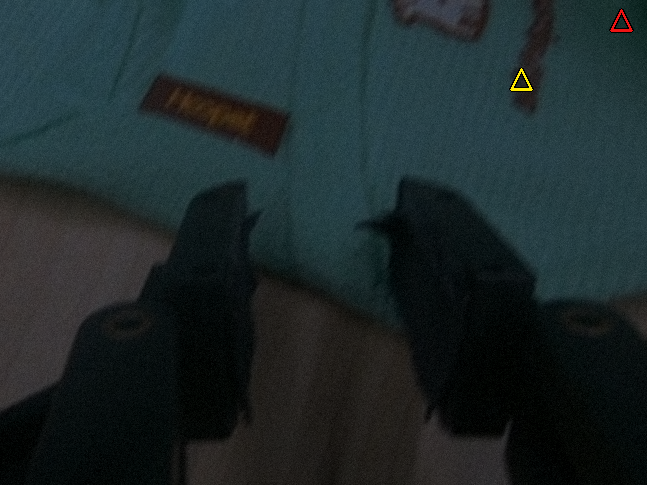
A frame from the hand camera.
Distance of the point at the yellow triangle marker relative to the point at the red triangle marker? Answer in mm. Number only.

34

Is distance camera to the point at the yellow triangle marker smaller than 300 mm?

Yes

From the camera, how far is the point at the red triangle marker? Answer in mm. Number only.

142

